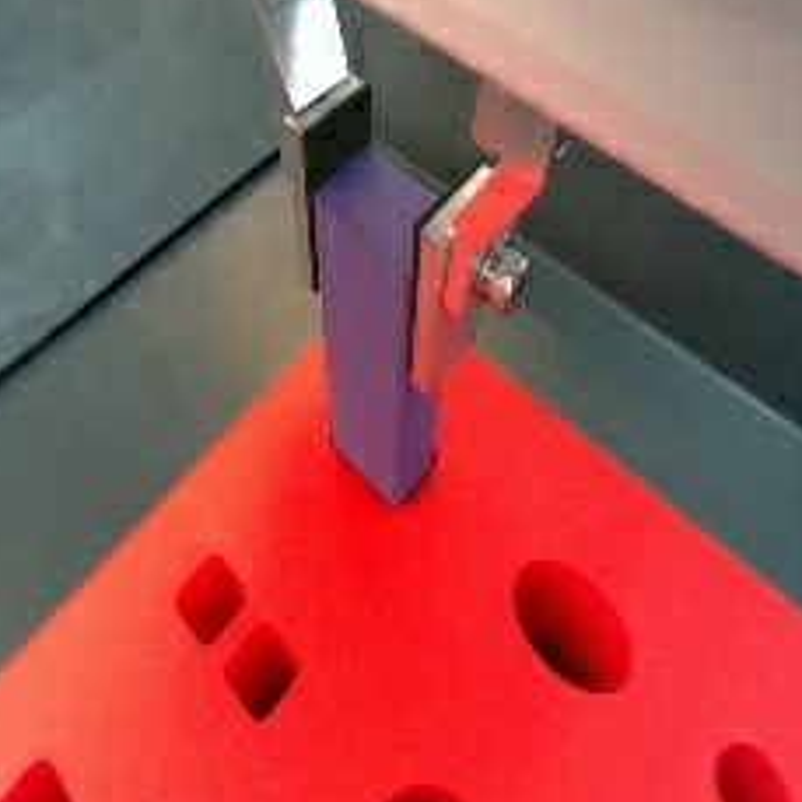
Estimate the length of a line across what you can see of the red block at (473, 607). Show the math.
Real span: about 22.5 cm
Edge pixels: (64, 607), (793, 607)
Span in the image = 793 - 64 = 729 px
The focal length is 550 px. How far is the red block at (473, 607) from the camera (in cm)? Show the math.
Depth = focal length * real span / span in the image = 550 * 22.5 / 729 = 17.0 cm
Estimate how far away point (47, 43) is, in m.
0.296
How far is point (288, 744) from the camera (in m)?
0.152
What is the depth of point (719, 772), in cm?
15.5
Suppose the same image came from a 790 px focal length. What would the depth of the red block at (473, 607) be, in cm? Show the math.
Depth = focal length * real span / span in the image = 790 * 22.5 / 729 = 24.4 cm
